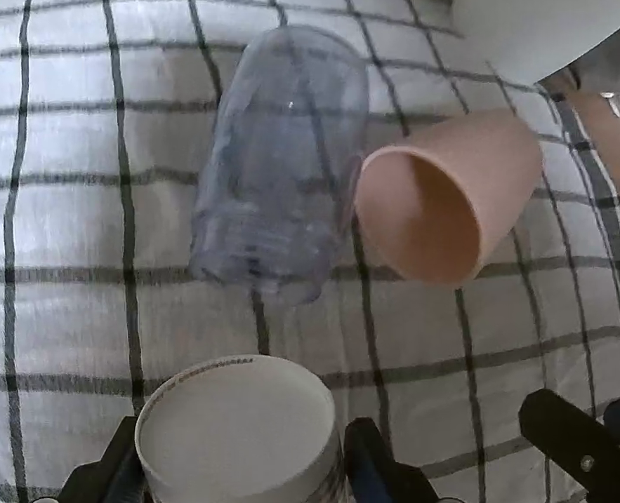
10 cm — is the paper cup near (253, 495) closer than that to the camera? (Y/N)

Y

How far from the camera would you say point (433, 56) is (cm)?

31.3 cm

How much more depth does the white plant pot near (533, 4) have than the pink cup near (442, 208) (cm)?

4.1 cm

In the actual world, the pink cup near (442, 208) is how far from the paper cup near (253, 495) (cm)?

17.7 cm

